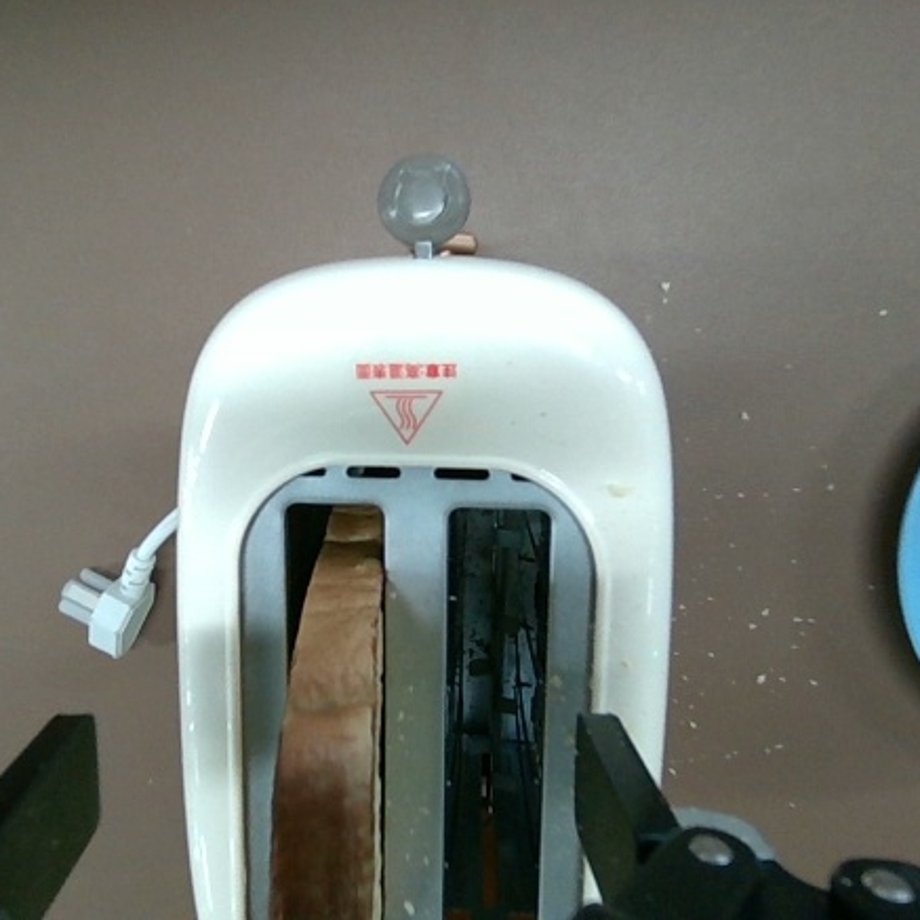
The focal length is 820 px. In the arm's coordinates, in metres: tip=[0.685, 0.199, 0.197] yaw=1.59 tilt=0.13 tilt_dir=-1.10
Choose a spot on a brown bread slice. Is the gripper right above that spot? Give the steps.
Brown bread slice: pixel (335, 721)
Spot straight below the gripper: (338, 732)
Gap right in the image ~ 0.000 m
Gap up in the image ~ 0.005 m
Image right, in the arm's axes = (cos(yaw), sin(yaw)) = (cos(1.59), sin(1.59)) = (-0.019, 1.000)
Image up, in the arm's axes = (-sin(yaw), cos(yaw)) = (-1.000, -0.019)
Move = gap right * image right + gap up * image up = 0.000 * (-0.019, 1.000) + 0.005 * (-1.000, -0.019) = (-0.005, 0.000) m
Target = tip + move = (0.685, 0.199) + (-0.005, 0.000) = (0.680, 0.199) m
Distance to move = sqrt((-0.005)**2 + 0.000**2) = 0.005 m
Lined up (within 0.02 m)? 0.005 < 0.02, so yes
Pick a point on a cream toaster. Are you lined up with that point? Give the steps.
Cream toaster: pixel (422, 542)
Spot straight below the gripper: (338, 732)
Gap right in the image ~ 0.012 m
Gap up in the image ~ 0.026 m
Image right, in the arm's axes = (cos(yaw), sin(yaw)) = (cos(1.59), sin(1.59)) = (-0.019, 1.000)
Image up, in the arm's axes = (-sin(yaw), cos(yaw)) = (-1.000, -0.019)
Move = gap right * image right + gap up * image up = 0.012 * (-0.019, 1.000) + 0.026 * (-1.000, -0.019) = (-0.026, 0.012) m
Target = tip + move = (0.685, 0.199) + (-0.026, 0.012) = (0.659, 0.211) m
Distance to move = sqrt((-0.026)**2 + 0.012**2) = 0.029 m
Lined up (within 0.02 m)? 0.029 >= 0.02, so no
